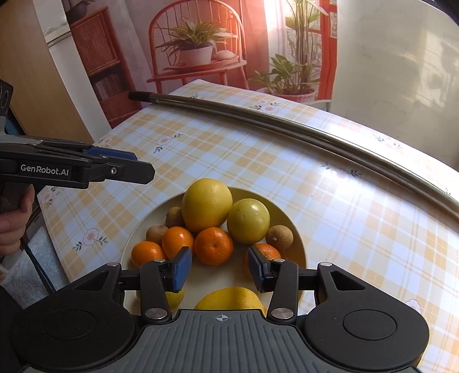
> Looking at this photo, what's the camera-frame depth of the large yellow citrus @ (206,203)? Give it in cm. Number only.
21.9
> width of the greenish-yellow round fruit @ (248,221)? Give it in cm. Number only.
4.4
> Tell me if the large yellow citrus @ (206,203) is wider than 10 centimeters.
no
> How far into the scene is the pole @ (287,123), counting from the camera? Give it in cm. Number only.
33.8
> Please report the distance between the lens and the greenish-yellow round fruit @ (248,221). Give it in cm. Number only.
20.9
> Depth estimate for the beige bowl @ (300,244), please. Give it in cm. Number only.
19.9
